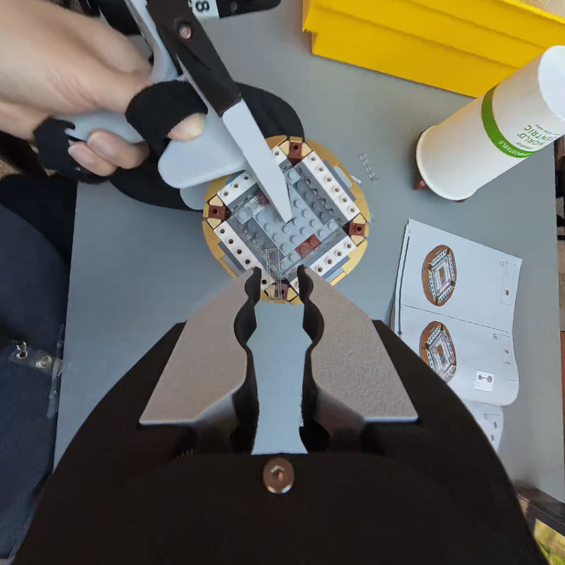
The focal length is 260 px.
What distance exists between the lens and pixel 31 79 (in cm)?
12.6

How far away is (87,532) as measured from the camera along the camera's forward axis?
42 mm

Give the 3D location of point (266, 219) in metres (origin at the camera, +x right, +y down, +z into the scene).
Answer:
(-0.010, -0.039, 0.165)

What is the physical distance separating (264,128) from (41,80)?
173 mm

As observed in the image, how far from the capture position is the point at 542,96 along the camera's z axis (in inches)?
7.79

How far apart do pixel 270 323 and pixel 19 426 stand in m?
0.203

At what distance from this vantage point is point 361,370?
0.075 m

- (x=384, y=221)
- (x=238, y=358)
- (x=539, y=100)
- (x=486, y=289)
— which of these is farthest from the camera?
(x=486, y=289)

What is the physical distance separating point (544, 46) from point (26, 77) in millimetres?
437

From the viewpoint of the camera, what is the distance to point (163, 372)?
7.5 cm

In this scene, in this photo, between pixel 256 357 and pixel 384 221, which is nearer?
pixel 256 357

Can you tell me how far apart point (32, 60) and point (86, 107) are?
0.022m

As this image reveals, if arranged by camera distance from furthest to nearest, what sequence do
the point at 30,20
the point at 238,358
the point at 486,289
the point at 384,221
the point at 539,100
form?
1. the point at 486,289
2. the point at 384,221
3. the point at 539,100
4. the point at 30,20
5. the point at 238,358

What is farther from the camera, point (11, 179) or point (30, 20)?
point (11, 179)

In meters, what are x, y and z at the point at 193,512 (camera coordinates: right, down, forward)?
(-0.015, 0.040, 0.044)

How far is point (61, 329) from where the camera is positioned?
0.222 meters

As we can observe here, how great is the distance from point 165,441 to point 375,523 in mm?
45

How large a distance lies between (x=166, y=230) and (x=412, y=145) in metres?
0.299

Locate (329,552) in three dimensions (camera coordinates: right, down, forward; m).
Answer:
(0.007, 0.042, 0.039)

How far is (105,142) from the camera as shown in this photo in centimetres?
15.7

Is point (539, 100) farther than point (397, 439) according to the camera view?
Yes

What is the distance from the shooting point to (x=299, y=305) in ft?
0.888

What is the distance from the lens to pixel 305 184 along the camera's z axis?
168 millimetres
